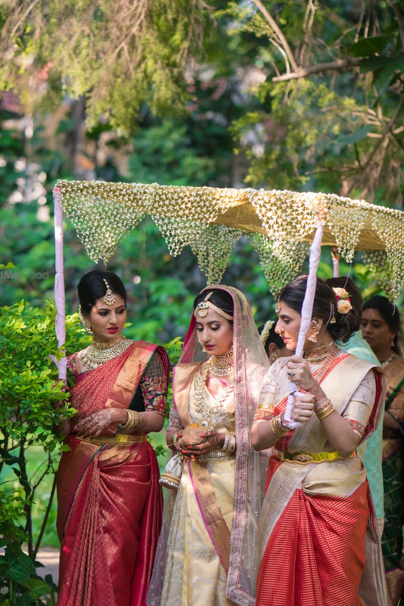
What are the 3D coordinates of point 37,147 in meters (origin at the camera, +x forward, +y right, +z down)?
(12.23, -2.38, -2.25)

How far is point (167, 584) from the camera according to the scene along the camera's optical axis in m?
4.14

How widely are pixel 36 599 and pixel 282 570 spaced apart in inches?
57.3

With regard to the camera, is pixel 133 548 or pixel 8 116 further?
pixel 8 116

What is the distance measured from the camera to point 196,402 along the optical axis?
13.9 ft

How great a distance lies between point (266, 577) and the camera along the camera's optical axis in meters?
3.88

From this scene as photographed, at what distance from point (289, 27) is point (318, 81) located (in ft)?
4.51

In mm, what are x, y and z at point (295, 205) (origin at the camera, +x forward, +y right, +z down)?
(3885, 428, -448)

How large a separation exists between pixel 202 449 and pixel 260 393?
0.39m

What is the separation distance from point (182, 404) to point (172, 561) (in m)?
0.75

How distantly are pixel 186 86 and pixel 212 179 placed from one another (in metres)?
4.87

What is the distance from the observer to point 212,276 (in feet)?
16.3

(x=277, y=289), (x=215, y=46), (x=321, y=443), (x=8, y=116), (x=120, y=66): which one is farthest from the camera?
(x=8, y=116)

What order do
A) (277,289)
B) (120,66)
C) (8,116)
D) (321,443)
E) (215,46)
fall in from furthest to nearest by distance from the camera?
(8,116) > (215,46) > (120,66) > (277,289) > (321,443)

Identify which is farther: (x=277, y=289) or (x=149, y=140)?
(x=149, y=140)

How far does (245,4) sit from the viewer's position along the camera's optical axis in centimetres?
784

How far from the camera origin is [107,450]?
4.43m

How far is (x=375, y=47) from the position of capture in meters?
5.97

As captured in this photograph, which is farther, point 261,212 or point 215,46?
point 215,46

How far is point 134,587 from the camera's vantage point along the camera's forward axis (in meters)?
4.38

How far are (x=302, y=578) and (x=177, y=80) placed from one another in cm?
456

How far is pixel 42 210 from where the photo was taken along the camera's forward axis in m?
12.2

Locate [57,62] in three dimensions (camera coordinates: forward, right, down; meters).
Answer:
(6.70, -1.15, -1.91)
